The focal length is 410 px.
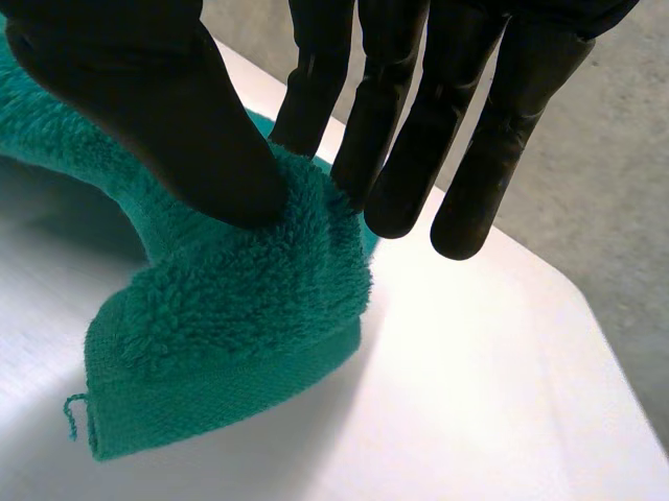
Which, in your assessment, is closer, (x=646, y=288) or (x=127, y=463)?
(x=127, y=463)

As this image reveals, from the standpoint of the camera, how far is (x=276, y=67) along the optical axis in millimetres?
651

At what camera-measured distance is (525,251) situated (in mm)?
617

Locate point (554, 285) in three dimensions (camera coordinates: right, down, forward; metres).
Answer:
(0.307, 0.053, 0.562)

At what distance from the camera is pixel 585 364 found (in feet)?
1.352

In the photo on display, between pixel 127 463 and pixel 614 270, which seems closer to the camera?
pixel 127 463

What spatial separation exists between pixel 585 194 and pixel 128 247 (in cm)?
61.4

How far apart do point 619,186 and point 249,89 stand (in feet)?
1.738

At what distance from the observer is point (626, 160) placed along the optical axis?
56.1 cm

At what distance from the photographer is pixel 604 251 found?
616 millimetres

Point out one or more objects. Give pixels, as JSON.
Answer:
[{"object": "green terry towel", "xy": [241, 314]}]

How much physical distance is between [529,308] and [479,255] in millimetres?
84

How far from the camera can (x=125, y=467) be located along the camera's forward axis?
139 millimetres

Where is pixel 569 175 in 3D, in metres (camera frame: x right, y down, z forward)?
(0.343, -0.103, 0.589)

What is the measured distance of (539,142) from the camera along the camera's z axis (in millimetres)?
583

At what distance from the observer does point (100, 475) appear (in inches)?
5.27

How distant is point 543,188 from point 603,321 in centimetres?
25.1

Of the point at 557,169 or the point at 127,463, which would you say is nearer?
the point at 127,463
